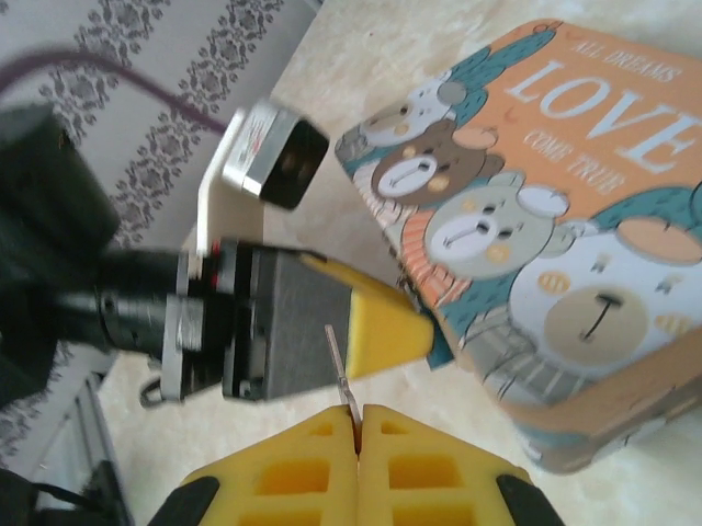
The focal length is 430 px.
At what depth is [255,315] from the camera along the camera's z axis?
17.5 cm

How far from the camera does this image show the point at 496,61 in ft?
0.681

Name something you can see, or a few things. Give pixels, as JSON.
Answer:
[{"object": "thin key", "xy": [341, 367]}]

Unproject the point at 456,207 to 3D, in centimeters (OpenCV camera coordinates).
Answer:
(3.9, -2.2, 16.1)

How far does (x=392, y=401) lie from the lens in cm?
26.4

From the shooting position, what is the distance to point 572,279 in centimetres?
12.4

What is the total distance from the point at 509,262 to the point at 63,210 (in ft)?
0.584

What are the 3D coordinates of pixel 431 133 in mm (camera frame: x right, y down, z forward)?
(37, -62, 198)

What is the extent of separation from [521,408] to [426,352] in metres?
0.062

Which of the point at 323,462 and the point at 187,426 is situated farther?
the point at 187,426

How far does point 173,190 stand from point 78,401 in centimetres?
35.2

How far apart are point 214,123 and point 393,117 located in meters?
0.552

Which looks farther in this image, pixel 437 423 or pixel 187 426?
pixel 187 426

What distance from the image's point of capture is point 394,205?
181 millimetres

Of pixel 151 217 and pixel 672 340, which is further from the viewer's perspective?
pixel 151 217

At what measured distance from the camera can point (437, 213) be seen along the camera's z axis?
165 mm

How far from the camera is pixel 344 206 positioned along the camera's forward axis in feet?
1.281

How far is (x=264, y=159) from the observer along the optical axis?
0.181 meters
